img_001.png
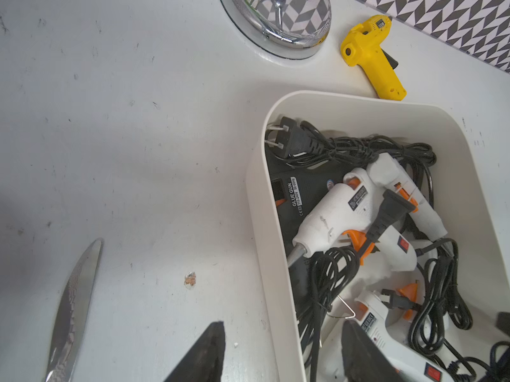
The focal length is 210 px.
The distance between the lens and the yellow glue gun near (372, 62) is 312 mm.
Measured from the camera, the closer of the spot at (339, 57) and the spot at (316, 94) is the spot at (316, 94).
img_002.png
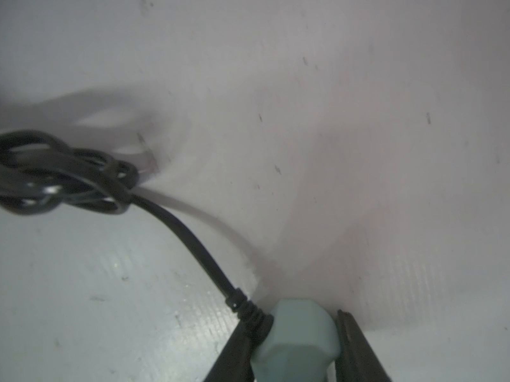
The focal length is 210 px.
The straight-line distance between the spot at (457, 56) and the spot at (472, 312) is 96 mm.
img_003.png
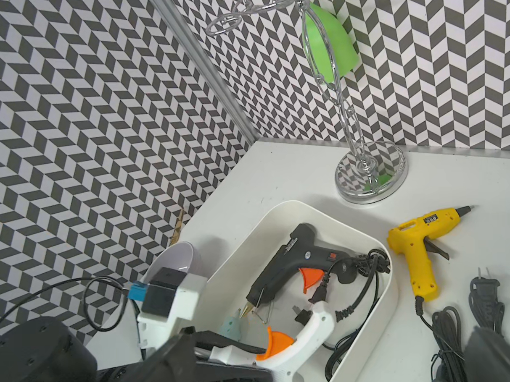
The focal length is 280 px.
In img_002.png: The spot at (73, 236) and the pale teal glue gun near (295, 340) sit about 94 mm from each other.
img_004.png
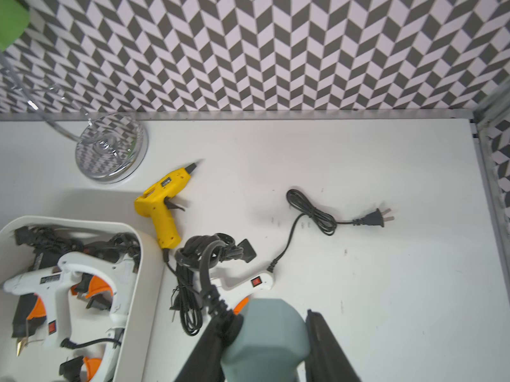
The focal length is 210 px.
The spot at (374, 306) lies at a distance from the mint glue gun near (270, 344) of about 323 mm.
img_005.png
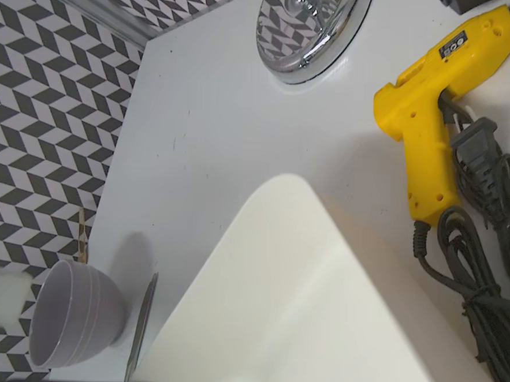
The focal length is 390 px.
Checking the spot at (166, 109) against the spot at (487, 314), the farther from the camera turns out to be the spot at (166, 109).
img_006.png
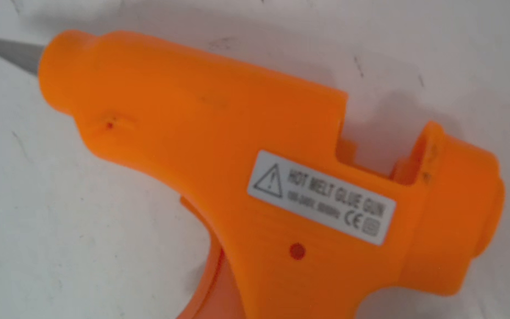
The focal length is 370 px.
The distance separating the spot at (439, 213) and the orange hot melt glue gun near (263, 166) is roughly 37 mm.
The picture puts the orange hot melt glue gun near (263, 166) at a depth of 80 mm.
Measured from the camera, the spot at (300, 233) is 77 mm away.
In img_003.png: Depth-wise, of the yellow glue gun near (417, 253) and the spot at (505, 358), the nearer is the spot at (505, 358).
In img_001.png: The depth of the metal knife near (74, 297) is 159 mm.
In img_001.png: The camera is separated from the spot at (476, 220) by 224 mm.
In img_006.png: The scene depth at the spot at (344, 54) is 89 mm.
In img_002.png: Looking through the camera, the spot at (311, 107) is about 79 mm away.
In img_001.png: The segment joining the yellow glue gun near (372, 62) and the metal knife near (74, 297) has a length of 420 mm.
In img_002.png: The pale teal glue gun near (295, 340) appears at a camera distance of 70 mm.
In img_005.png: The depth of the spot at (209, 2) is 658 mm.
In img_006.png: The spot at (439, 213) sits 73 mm from the camera.
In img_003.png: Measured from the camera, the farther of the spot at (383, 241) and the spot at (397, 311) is the spot at (383, 241).
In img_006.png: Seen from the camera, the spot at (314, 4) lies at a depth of 90 mm.
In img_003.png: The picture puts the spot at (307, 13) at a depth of 378 mm.
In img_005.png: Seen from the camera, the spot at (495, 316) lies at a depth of 171 mm.
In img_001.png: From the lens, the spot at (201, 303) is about 183 mm away.
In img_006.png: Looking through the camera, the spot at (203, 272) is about 92 mm away.
